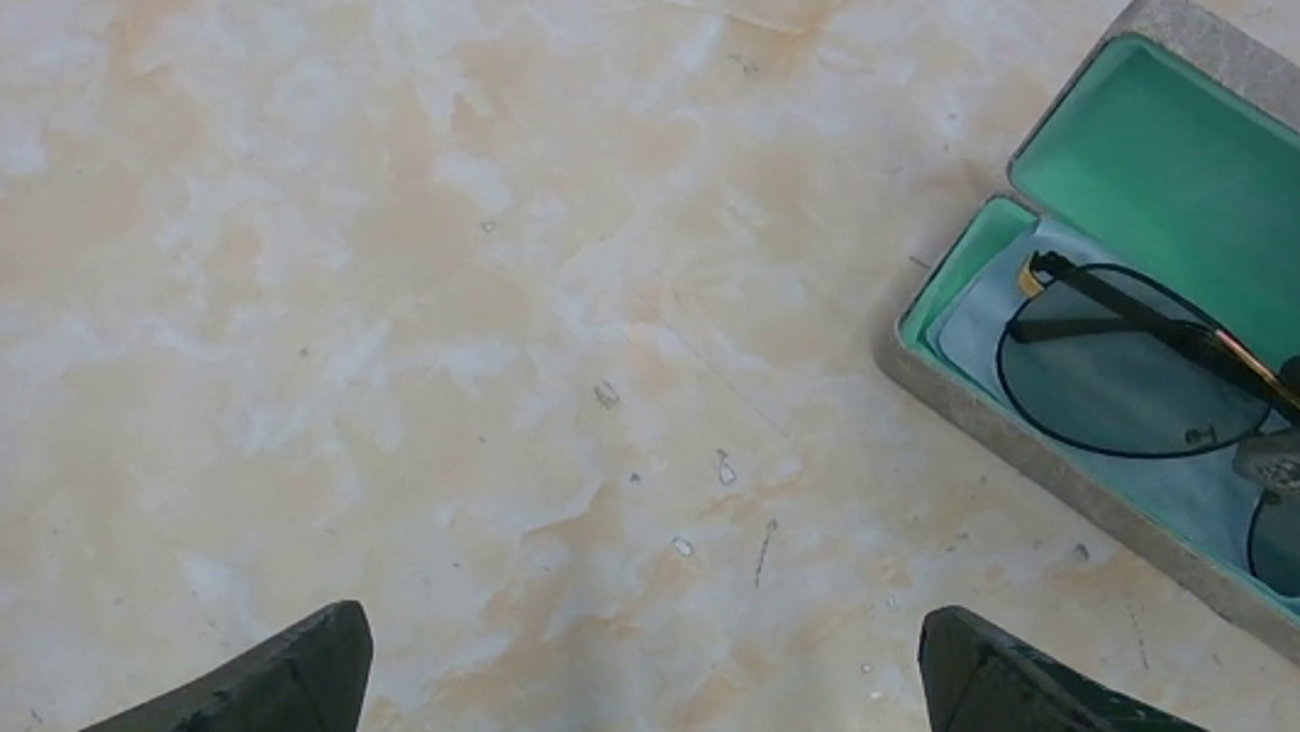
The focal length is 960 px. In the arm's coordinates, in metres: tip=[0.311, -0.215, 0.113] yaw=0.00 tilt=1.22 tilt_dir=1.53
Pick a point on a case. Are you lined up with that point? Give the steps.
Case: at (1225, 172)
Going straight down, the gripper lands at: (609, 714)
Offset right in the picture ≈ 0.143 m
Offset up in the picture ≈ 0.122 m
Picture right, in the arm's axes = (cos(yaw), sin(yaw)) = (cos(0.00), sin(0.00)) = (1.000, 0.000)
Picture up, in the arm's axes = (-sin(yaw), cos(yaw)) = (0.000, 1.000)
Move = offset right * picture right + offset up * picture up = 0.143 * (1.000, 0.000) + 0.122 * (0.000, 1.000) = (0.143, 0.122) m
Target = tip + move = (0.311, -0.215) + (0.143, 0.122) = (0.454, -0.093) m
Distance to move = sqrt(0.143^2 + 0.122^2) = 0.188 m
Lined up (within 0.02 m)? 0.188 >= 0.02, so no
